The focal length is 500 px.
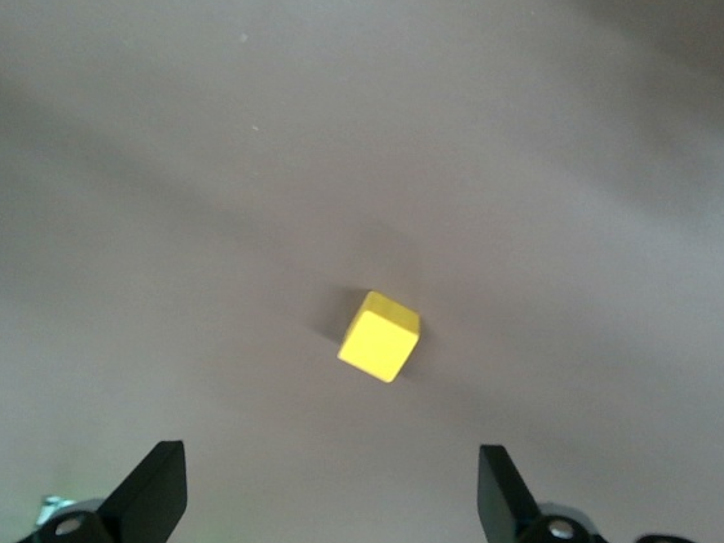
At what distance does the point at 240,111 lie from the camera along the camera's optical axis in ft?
1.347

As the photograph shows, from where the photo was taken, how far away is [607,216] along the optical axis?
0.401m

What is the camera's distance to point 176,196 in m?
0.439

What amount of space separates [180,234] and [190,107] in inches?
4.32

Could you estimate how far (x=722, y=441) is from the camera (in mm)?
448

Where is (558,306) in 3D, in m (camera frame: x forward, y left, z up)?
(0.429, -0.170, -0.030)

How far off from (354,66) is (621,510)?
19.03 inches

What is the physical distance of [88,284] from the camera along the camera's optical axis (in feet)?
1.559

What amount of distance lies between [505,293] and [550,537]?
0.343m

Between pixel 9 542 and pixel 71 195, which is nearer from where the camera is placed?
pixel 71 195

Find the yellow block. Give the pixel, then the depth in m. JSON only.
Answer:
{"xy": [380, 335], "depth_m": 0.402}

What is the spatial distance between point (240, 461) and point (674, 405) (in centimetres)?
42.2

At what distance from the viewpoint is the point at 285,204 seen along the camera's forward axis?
43.0 centimetres

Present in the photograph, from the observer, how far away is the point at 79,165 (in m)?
0.440

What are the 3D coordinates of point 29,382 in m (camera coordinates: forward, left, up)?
(0.518, 0.346, -0.115)

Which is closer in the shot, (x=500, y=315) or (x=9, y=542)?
(x=500, y=315)

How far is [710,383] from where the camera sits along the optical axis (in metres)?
0.433
